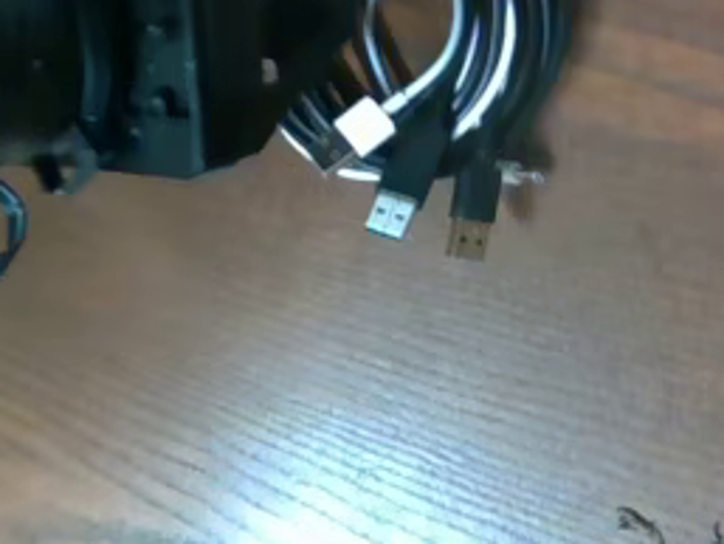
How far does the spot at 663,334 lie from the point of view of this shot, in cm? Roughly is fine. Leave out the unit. 31
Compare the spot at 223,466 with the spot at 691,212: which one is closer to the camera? spot at 691,212
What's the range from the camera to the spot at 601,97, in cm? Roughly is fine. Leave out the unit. 31
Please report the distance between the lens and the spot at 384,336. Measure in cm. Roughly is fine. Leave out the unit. 33
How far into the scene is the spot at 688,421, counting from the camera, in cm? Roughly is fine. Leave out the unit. 30
